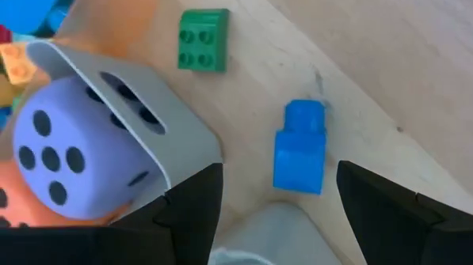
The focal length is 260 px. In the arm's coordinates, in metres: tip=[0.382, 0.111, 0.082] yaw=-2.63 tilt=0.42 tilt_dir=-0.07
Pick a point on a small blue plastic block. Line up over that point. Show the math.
Small blue plastic block: at (299, 141)
Where the gripper would land: (302, 146)
Error right in the picture ≈ -0.002 m
Error up in the picture ≈ 0.003 m
Picture right, in the arm's axes = (cos(yaw), sin(yaw)) = (cos(-2.63), sin(-2.63)) = (-0.872, -0.490)
Picture up, in the arm's axes = (-sin(yaw), cos(yaw)) = (0.490, -0.872)
Move = error right * picture right + error up * picture up = -0.002 * (-0.872, -0.490) + 0.003 * (0.490, -0.872) = (0.003, -0.002) m
Target = tip + move = (0.382, 0.111) + (0.003, -0.002) = (0.385, 0.109) m
Distance to move = sqrt(0.003^2 + (-0.002)^2) = 0.004 m
Lined up already (within 0.02 m)? 0.004 < 0.02, so yes
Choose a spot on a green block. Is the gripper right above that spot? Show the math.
Green block: at (203, 23)
Where the gripper would land: (302, 146)
Error right in the picture ≈ -0.073 m
Error up in the picture ≈ 0.082 m
Picture right, in the arm's axes = (cos(yaw), sin(yaw)) = (cos(-2.63), sin(-2.63)) = (-0.872, -0.490)
Picture up, in the arm's axes = (-sin(yaw), cos(yaw)) = (0.490, -0.872)
Move = error right * picture right + error up * picture up = -0.073 * (-0.872, -0.490) + 0.082 * (0.490, -0.872) = (0.104, -0.036) m
Target = tip + move = (0.382, 0.111) + (0.104, -0.036) = (0.486, 0.075) m
Distance to move = sqrt(0.104^2 + (-0.036)^2) = 0.110 m
Lined up (within 0.02 m)? 0.110 >= 0.02, so no
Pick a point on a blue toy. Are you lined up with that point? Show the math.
Blue toy: at (36, 0)
Where the gripper would land: (302, 146)
Error right in the picture ≈ -0.213 m
Error up in the picture ≈ 0.108 m
Picture right, in the arm's axes = (cos(yaw), sin(yaw)) = (cos(-2.63), sin(-2.63)) = (-0.872, -0.490)
Picture up, in the arm's axes = (-sin(yaw), cos(yaw)) = (0.490, -0.872)
Move = error right * picture right + error up * picture up = -0.213 * (-0.872, -0.490) + 0.108 * (0.490, -0.872) = (0.239, 0.010) m
Target = tip + move = (0.382, 0.111) + (0.239, 0.010) = (0.621, 0.121) m
Distance to move = sqrt(0.239^2 + 0.010^2) = 0.239 m
Lined up (within 0.02 m)? 0.239 >= 0.02, so no
